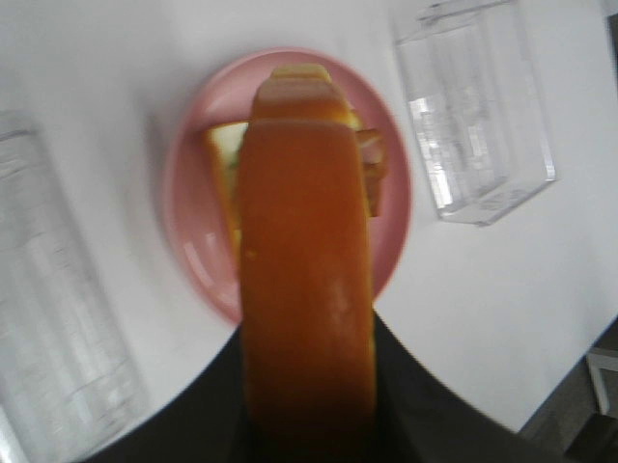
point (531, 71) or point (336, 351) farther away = Point (531, 71).
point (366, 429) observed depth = 0.071 m.
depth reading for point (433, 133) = 0.457 m.
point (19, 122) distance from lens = 0.272 m.
